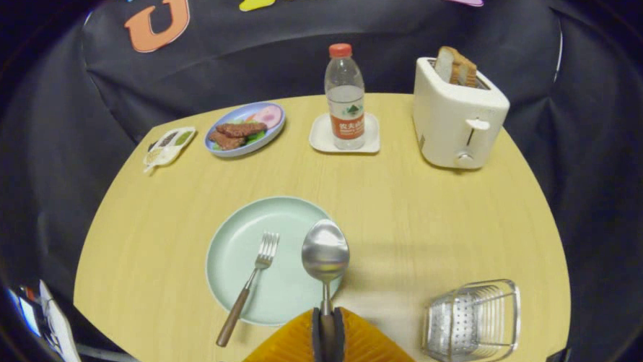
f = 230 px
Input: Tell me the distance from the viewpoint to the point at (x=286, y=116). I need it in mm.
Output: approximately 573 millimetres
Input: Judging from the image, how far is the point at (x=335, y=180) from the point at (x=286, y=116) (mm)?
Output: approximately 277 millimetres
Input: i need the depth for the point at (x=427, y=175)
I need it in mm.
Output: approximately 385 millimetres
